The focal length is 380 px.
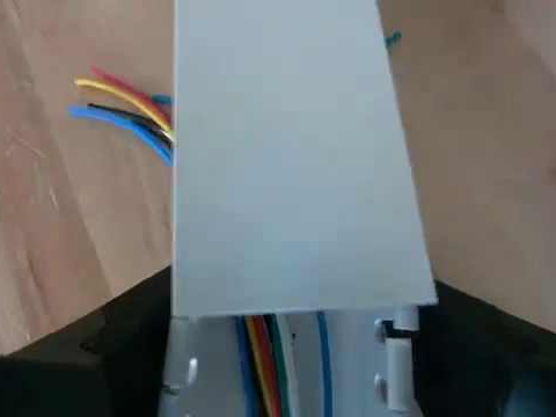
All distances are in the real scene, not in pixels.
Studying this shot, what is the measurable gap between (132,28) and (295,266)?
0.142 meters

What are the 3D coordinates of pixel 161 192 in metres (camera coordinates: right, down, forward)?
(-0.044, -0.006, 0.137)

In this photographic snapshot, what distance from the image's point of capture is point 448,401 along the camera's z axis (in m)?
0.076

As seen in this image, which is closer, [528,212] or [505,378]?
[505,378]

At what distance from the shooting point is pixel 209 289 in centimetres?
7.2

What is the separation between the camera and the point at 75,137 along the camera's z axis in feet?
0.470

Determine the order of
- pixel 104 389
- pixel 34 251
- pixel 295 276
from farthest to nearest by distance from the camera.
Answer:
pixel 34 251 → pixel 295 276 → pixel 104 389

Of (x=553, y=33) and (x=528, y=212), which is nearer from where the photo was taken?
(x=528, y=212)

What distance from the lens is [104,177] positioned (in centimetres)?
13.8

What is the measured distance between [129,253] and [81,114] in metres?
0.063

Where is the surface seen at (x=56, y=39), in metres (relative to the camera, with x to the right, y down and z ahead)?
(-0.098, -0.075, 0.158)

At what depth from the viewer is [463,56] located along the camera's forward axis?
16.0 cm

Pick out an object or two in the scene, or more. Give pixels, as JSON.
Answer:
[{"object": "flat white cover", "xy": [292, 162]}]

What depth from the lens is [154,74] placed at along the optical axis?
15.3 centimetres

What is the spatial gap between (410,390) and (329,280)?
38mm

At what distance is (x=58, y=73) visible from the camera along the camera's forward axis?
0.152 meters

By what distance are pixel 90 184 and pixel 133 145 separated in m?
0.022

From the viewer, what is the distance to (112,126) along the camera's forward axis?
0.476 ft
